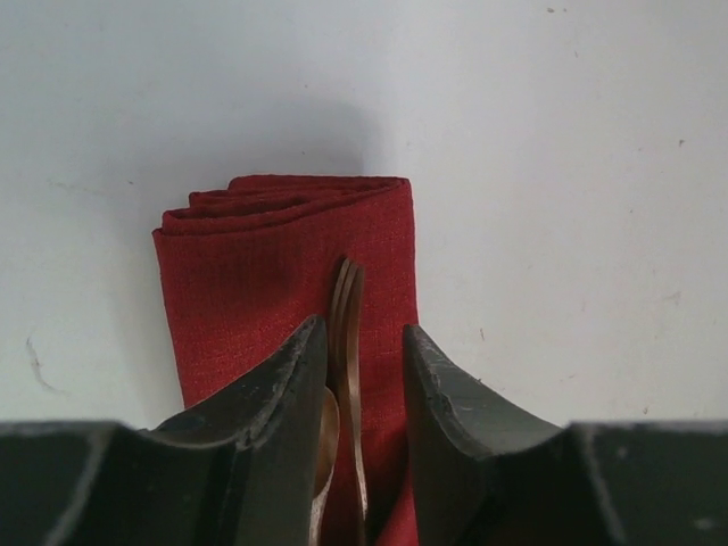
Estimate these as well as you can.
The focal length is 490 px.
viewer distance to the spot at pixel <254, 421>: 7.5 cm
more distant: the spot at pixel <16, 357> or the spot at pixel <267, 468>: The spot at pixel <16, 357>
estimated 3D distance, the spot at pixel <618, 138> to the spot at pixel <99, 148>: 24.1 cm
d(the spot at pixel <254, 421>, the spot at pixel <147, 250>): 11.1 cm
